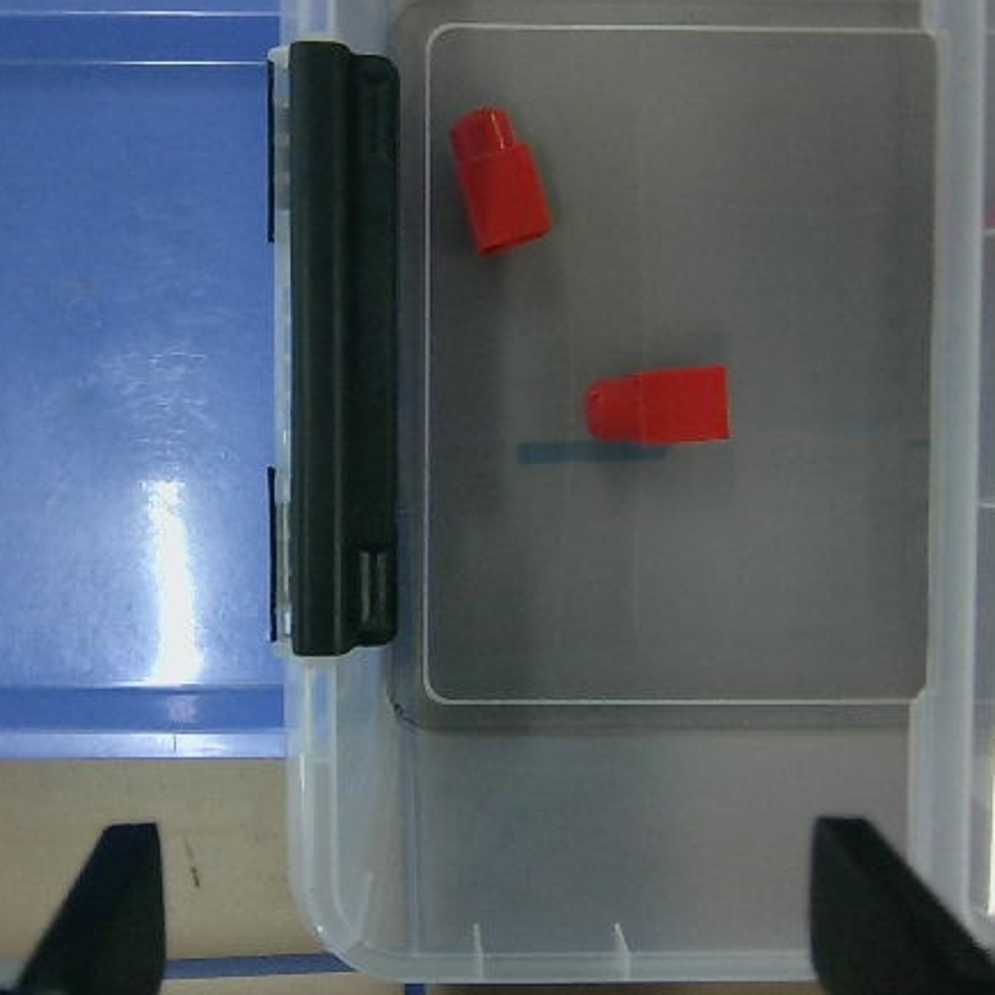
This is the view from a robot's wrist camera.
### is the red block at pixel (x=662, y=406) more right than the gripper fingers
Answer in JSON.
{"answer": true}

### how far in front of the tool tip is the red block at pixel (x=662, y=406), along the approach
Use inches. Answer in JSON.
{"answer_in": 12}

